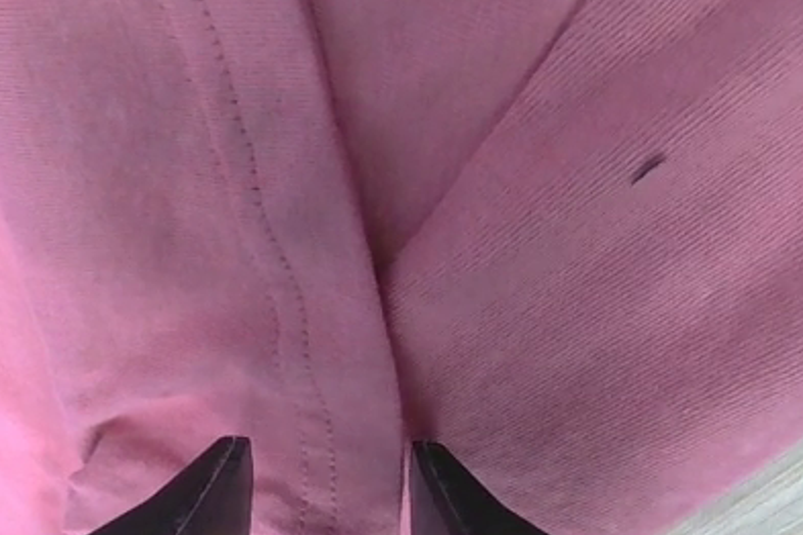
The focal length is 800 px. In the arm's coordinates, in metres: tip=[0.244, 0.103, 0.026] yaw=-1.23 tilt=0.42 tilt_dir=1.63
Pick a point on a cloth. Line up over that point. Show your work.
Cloth: at (581, 180)
Where the gripper would land: (331, 454)
Gap right in the picture ≈ 0.031 m
Gap up in the picture ≈ 0.059 m
Picture right, in the arm's axes = (cos(yaw), sin(yaw)) = (cos(-1.23), sin(-1.23)) = (0.334, -0.942)
Picture up, in the arm's axes = (-sin(yaw), cos(yaw)) = (0.942, 0.334)
Move = gap right × picture right + gap up × picture up = 0.031 × (0.334, -0.942) + 0.059 × (0.942, 0.334) = (0.066, -0.009) m
Goal = tip + move = (0.244, 0.103) + (0.066, -0.009) = (0.310, 0.094) m
Distance to move = √(0.066² + (-0.009)²) = 0.067 m
Lined up already (within 0.02 m)? 0.067 ≥ 0.02, so no
